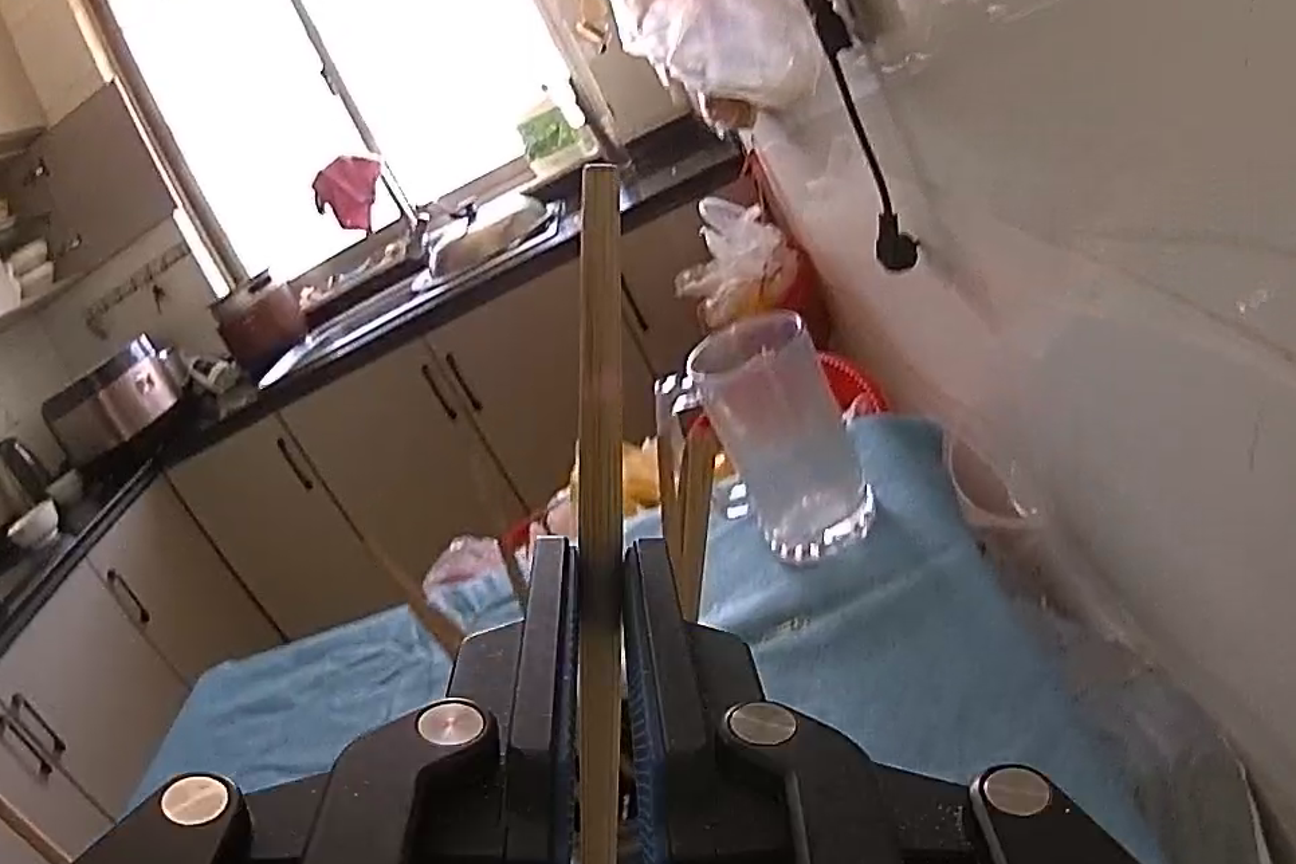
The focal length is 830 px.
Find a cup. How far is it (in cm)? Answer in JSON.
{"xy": [761, 379], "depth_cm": 49.0}
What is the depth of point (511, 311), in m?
1.584
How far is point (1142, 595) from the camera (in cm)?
45.9
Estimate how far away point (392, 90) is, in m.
2.051
